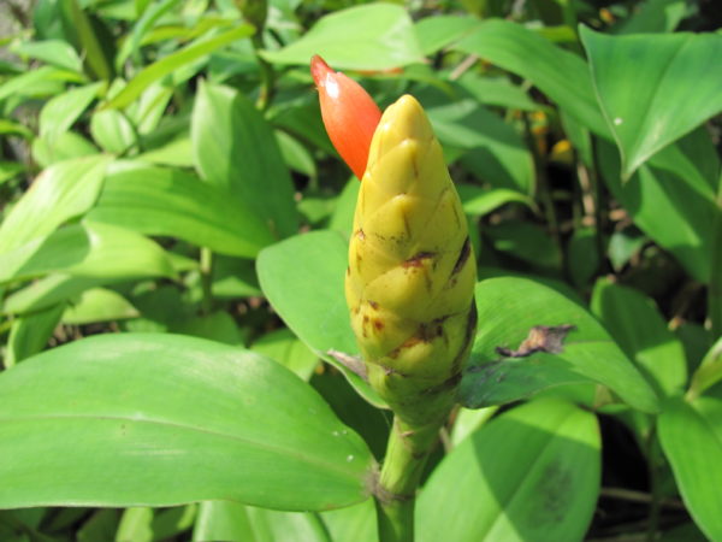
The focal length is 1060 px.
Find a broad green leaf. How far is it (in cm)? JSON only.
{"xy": [542, 369], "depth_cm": 33.9}
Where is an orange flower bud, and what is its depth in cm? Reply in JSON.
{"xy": [345, 115], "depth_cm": 28.2}
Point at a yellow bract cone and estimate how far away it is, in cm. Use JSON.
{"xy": [410, 269], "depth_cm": 26.4}
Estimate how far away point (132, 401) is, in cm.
35.4
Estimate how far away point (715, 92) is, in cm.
40.3
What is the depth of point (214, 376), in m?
0.363
